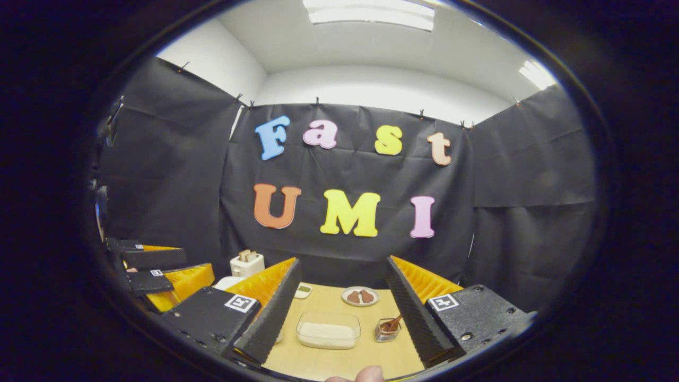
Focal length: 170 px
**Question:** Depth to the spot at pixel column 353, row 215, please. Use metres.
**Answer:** It's about 1.046 metres away.

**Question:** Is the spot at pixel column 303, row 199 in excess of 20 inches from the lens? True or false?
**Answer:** True

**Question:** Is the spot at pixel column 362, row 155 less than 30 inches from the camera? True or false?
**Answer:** False

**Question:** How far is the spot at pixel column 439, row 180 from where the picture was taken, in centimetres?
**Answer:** Maybe 107.0 centimetres.

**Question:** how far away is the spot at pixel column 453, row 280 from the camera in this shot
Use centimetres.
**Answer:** Its depth is about 89.0 centimetres.

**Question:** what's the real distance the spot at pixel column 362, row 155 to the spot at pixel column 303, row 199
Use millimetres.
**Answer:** Roughly 513 millimetres in a straight line.

